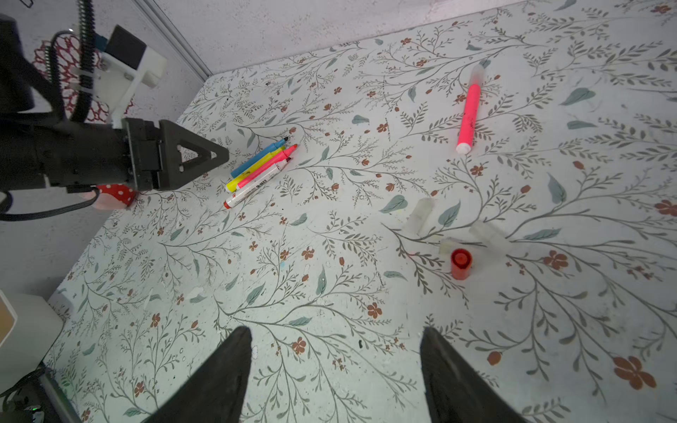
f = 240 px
Input: Tap the pink pen @ (466,133) on its right side, camera view. Does the pink pen @ (466,133) end up closer or farther, relative to the yellow pen @ (231,185)?
Output: closer
Input: Gripper yanks the pink pen @ (466,133) sideways, camera view: which way does it go, left or right?
Output: left
Input: Considering only the pink pen @ (466,133) and the yellow pen @ (231,185), is the yellow pen @ (231,185) in the foreground or the background?
Output: the background
Input: To move the yellow pen @ (231,185) farther from the middle of the picture, which way would it have to go, left or right?
Output: left
